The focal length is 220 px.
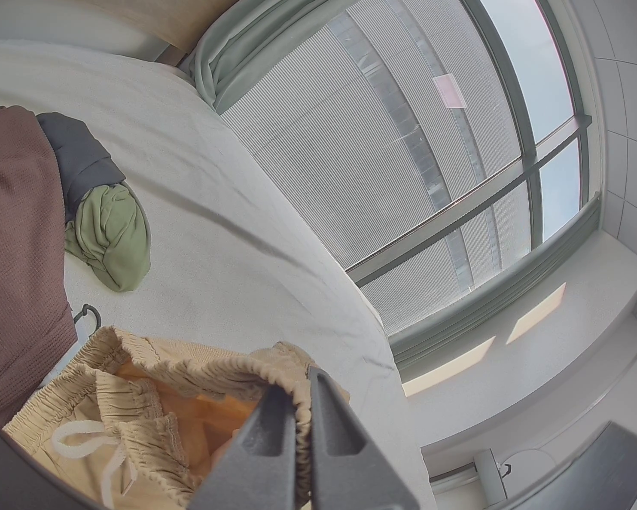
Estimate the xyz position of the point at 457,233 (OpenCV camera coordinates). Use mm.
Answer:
(960, -145, 1407)

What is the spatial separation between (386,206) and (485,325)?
5.032 ft

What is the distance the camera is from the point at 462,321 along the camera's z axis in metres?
1.712

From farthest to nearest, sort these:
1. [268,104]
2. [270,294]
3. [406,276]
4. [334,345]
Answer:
1. [406,276]
2. [268,104]
3. [334,345]
4. [270,294]

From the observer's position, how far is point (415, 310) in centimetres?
174.9

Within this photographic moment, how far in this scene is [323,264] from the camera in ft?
3.388

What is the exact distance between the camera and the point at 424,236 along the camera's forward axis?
1412 millimetres

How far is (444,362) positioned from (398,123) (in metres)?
1.973

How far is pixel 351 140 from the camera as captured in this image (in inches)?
45.15

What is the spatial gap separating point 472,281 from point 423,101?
1412 millimetres

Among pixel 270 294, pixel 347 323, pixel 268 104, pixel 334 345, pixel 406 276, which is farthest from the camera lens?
pixel 406 276

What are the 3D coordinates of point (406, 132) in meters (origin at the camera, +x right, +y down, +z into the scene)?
(0.515, -0.697, 1.152)

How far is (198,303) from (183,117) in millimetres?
600

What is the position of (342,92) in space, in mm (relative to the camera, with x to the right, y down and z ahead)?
(140, -843, 1005)

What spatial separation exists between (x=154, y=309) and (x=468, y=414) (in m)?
2.195

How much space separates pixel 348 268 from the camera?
5.275 feet

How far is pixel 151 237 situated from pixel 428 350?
2154 mm

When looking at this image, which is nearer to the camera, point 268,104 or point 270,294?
point 270,294

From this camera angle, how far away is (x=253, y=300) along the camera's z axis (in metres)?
0.418

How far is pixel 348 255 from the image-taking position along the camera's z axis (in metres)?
1.558

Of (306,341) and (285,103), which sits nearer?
(306,341)

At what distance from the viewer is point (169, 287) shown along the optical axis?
0.262 m

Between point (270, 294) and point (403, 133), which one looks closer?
point (270, 294)
